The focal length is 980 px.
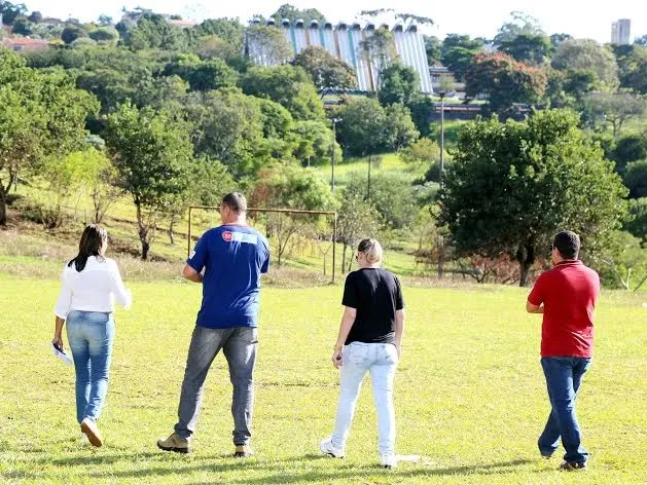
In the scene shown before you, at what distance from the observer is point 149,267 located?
37.4 metres

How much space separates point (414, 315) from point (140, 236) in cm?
2743

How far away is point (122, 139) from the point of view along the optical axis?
5144 cm

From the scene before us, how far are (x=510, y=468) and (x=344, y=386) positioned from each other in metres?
1.85

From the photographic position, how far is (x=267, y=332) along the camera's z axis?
21647 millimetres

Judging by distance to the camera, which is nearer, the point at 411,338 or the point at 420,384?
the point at 420,384

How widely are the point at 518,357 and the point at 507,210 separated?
28.1m

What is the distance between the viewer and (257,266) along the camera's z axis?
9526 mm

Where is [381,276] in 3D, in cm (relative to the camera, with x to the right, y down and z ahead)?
(54, 33, 925)

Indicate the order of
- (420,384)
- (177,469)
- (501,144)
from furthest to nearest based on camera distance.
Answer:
(501,144), (420,384), (177,469)

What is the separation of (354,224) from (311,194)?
8985mm

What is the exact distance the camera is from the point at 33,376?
1481 centimetres

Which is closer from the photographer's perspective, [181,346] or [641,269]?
[181,346]

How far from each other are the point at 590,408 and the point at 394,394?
2.82 meters

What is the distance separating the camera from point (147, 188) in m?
51.0

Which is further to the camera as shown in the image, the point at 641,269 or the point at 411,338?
the point at 641,269

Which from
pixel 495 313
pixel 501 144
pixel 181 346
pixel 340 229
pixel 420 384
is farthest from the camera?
pixel 340 229

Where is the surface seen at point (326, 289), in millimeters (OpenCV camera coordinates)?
(111, 1680, 35096)

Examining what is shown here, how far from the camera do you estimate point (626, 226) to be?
78.0 m

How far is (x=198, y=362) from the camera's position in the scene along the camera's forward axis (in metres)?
9.45

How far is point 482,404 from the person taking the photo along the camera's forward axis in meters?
13.8

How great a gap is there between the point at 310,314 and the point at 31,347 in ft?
30.9

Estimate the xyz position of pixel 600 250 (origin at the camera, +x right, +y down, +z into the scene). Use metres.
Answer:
(13.51, 0.38, 47.87)
